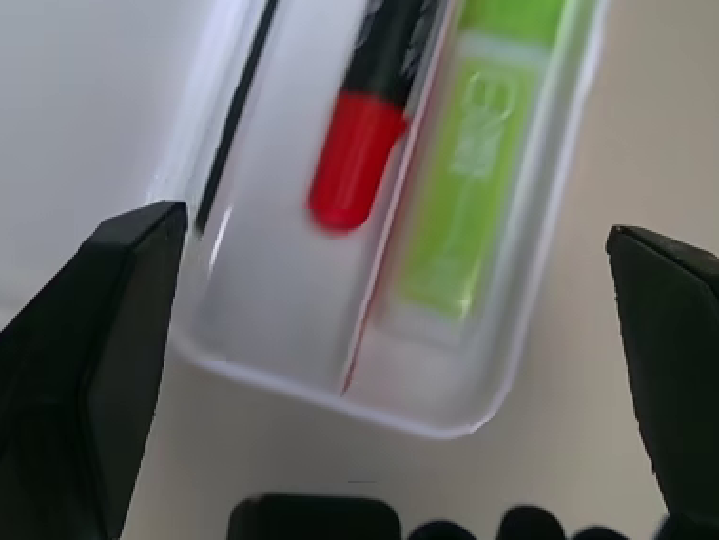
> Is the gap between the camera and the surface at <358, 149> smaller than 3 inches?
Nope
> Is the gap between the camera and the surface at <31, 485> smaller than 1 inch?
Nope
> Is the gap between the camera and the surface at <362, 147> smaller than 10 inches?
Yep
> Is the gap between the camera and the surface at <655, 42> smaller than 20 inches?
Yep
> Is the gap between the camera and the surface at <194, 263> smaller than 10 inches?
Yep
